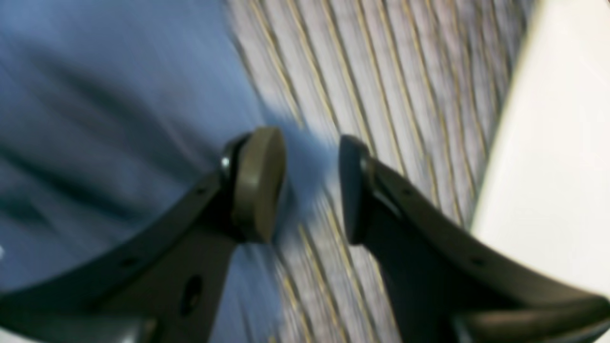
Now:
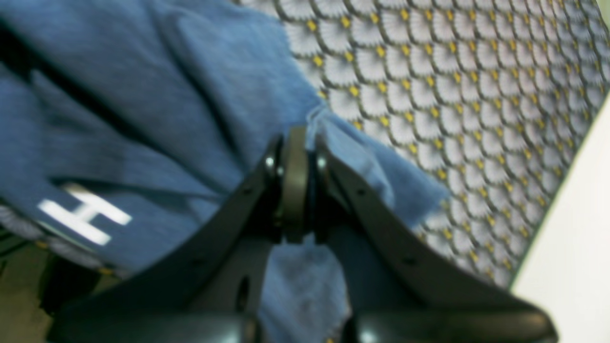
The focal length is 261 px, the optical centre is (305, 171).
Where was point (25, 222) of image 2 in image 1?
out of view
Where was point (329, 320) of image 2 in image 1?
[262, 309]
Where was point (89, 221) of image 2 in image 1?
out of view
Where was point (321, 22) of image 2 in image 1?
out of view
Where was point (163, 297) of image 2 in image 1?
on the gripper
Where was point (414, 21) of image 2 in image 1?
out of view
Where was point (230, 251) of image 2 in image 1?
on the gripper
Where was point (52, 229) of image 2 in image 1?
out of view
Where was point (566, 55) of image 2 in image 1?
out of view
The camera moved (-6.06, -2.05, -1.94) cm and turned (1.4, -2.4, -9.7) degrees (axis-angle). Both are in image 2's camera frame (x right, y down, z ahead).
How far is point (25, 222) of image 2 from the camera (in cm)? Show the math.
In image 1: out of view, so can't triangulate
Estimated depth ≈ 14.8 cm
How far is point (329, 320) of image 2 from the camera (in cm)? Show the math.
In image 1: (262, 309)
Lens distortion: small
Corrected for the turn = (262, 309) rotated by (-1.4, 2.4, 9.7) degrees = (249, 308)
Parallax in x = 249 - 329 = -80 px
Pixels from centre = 249 - 305 = -56 px
Depth = (focal length · move right - pixels from centre · move ahead) / parallax = (261 · (-6.06) - (-56) · (-1.94)) / (-80) = (-1581.66 - 108.64) / (-80) = -1690.3 / (-80) = 21.1 cm
